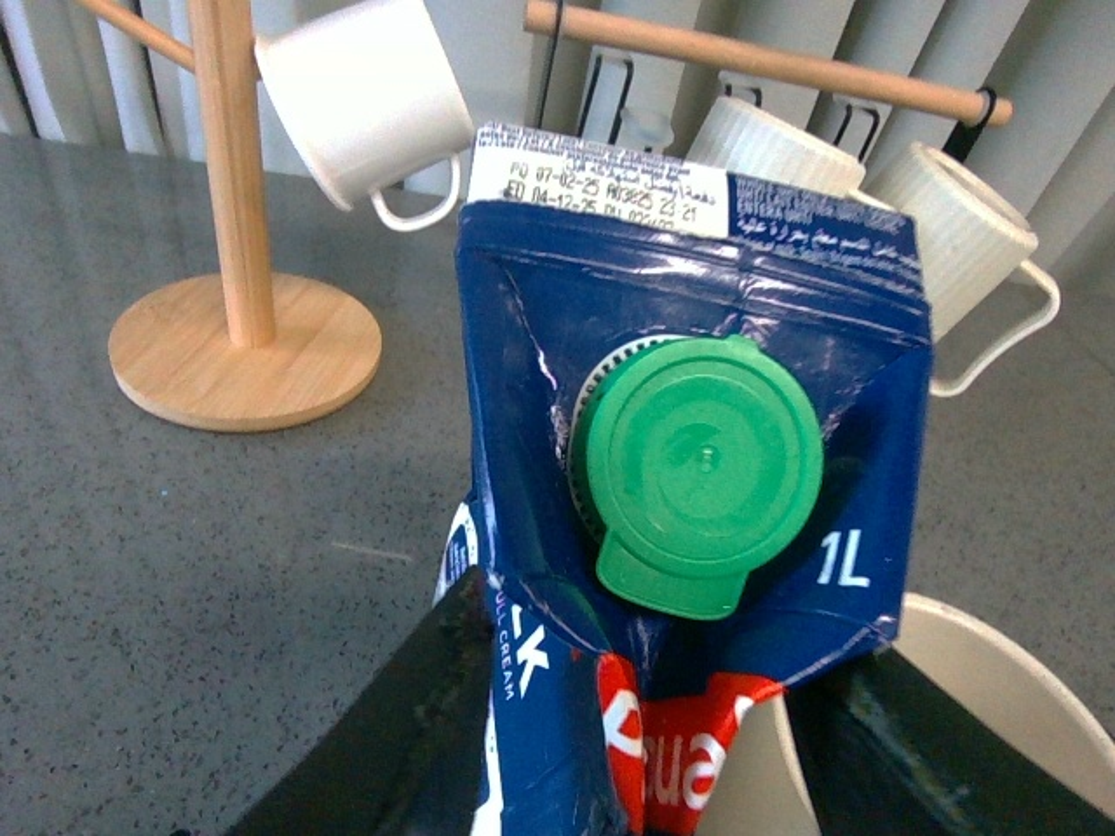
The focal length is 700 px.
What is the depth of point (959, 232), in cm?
29.3
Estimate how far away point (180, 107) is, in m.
0.485
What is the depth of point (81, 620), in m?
0.235
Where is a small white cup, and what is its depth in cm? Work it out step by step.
Position in the image: (741, 138)
Endpoints: (703, 127), (865, 168)
Span in pixels = sqrt((865 - 703)**2 + (168 - 127)**2) = 167 px
True span ~ 7.2 cm
Distance = focal length * true span / span in pixels = 700 * 7.2 / 167 = 30.2 cm
